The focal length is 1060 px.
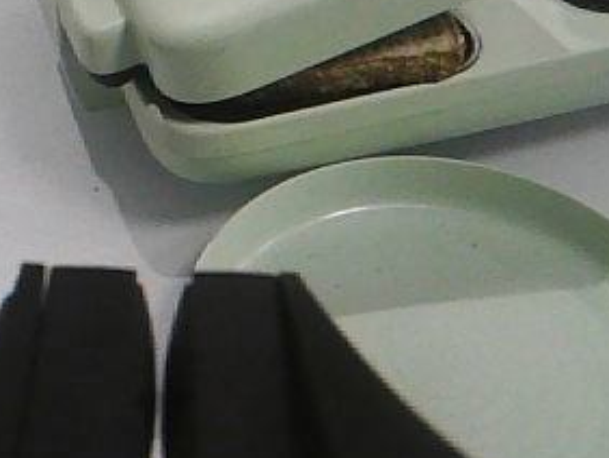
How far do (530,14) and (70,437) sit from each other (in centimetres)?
41.4

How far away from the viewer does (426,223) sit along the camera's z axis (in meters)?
0.449

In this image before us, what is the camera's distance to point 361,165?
17.51 inches

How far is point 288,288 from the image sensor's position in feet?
0.367

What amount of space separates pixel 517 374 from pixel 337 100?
120mm

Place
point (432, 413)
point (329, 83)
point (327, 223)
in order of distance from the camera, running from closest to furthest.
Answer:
point (432, 413) → point (329, 83) → point (327, 223)

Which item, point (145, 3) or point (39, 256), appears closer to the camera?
point (145, 3)

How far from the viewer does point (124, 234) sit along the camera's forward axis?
444 millimetres

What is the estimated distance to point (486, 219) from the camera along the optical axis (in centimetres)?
45.1

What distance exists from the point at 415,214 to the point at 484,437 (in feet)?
0.344

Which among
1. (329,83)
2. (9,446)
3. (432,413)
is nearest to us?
(9,446)

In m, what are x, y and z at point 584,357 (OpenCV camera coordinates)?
(0.099, 0.045, 0.406)

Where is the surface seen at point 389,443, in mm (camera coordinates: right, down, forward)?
(6, 16, 84)

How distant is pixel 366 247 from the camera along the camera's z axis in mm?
438

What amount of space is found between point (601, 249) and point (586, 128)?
0.096 meters

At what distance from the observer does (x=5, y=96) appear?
50.9cm

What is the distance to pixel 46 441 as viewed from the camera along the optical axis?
0.282ft

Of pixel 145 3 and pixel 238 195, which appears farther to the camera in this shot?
pixel 238 195

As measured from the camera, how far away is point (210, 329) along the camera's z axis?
104mm

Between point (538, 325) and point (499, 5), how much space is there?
14.5 centimetres

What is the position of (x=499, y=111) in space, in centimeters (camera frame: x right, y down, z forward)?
(8.2, -5.0, 45.9)

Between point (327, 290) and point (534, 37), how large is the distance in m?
0.142

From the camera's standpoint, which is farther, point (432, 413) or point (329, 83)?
point (329, 83)
